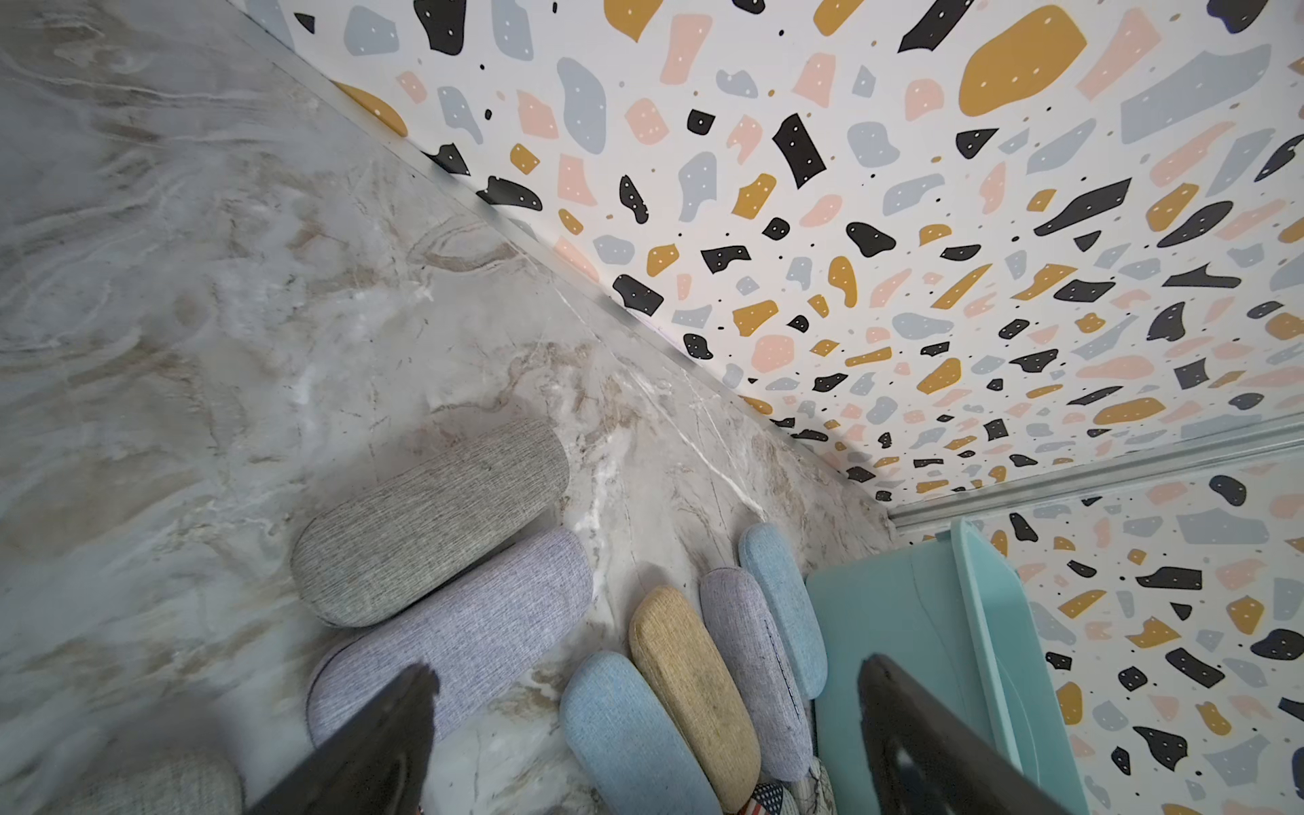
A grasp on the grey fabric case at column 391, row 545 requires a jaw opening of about 5.6 cm.
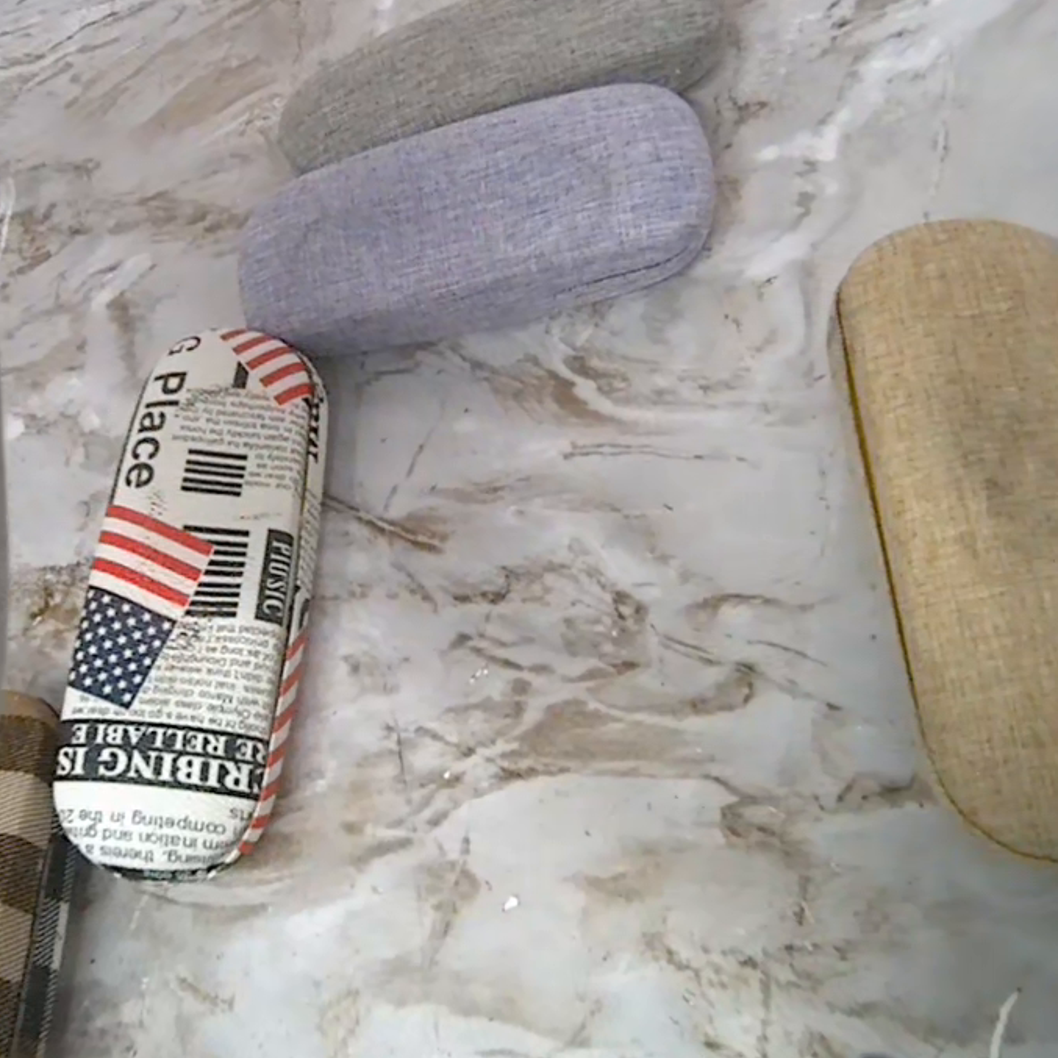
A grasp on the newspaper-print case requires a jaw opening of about 6.5 cm.
